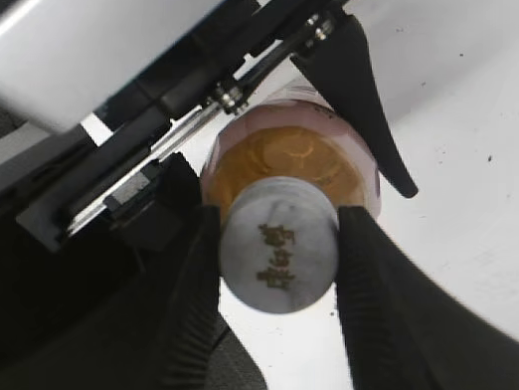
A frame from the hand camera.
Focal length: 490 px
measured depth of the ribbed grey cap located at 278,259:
11.5 centimetres
